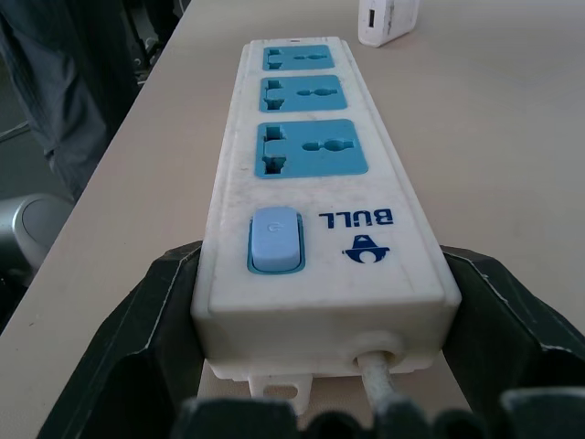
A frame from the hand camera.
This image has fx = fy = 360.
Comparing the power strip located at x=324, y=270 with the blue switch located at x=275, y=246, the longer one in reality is the power strip.
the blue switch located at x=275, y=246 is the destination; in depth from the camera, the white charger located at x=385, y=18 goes closer
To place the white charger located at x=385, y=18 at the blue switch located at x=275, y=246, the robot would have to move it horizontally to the left in the image.
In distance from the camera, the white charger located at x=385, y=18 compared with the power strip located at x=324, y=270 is farther.
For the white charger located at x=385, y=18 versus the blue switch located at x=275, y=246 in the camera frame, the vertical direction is up.
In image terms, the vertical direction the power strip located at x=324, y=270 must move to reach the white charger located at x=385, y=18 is up.
